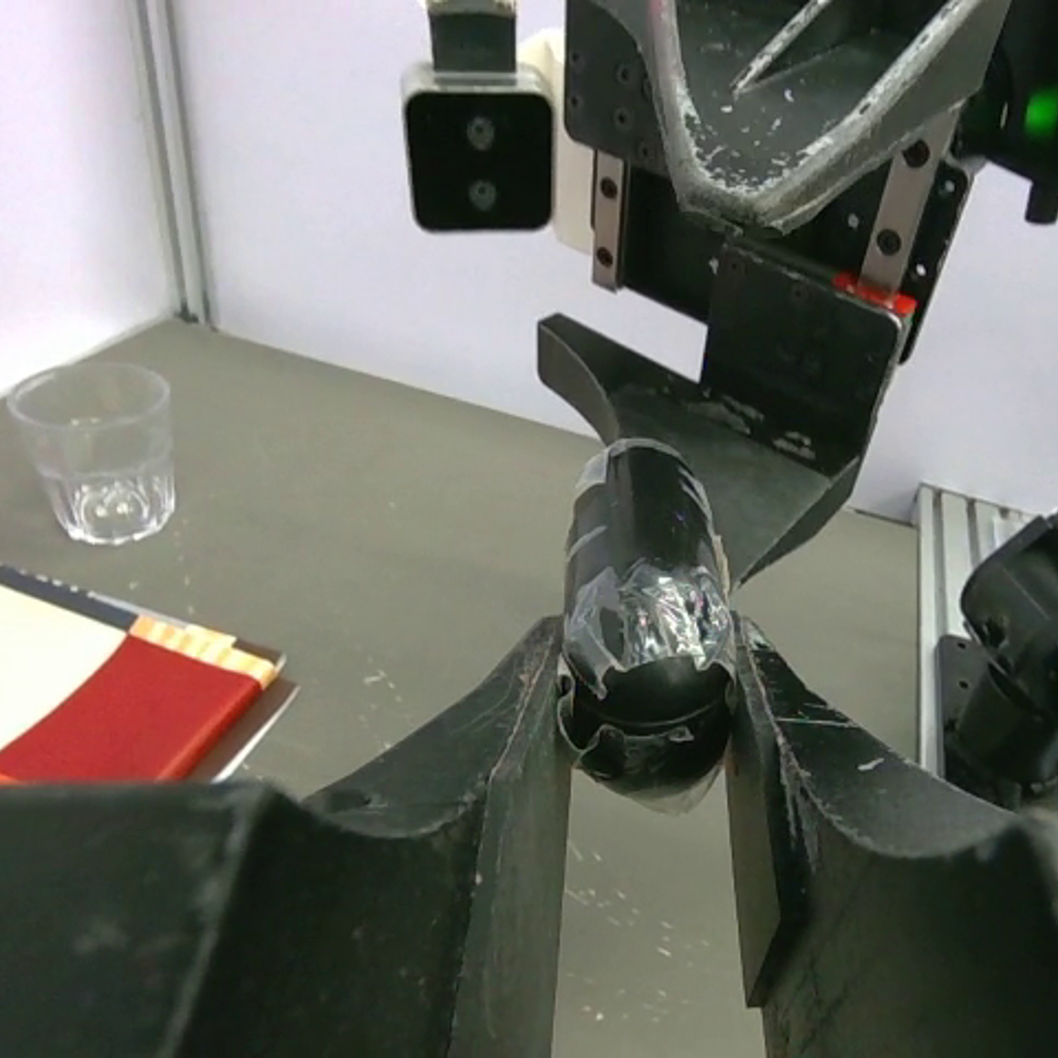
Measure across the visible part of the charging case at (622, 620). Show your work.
Real size ~ 2.3 cm
Edges: (565, 620), (730, 620)
Size in the image = 730 - 565 = 165 px
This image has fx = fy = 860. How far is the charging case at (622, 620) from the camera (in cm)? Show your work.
Distance from the camera = focal length * real size / size in the image = 860 * 2.3 / 165 = 12.0 cm
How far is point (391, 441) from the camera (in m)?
0.691
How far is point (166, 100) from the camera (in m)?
0.737
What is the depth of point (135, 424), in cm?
51.1
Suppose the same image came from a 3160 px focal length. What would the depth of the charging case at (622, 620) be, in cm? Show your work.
Distance from the camera = focal length * real size / size in the image = 3160 * 2.3 / 165 = 44.0 cm
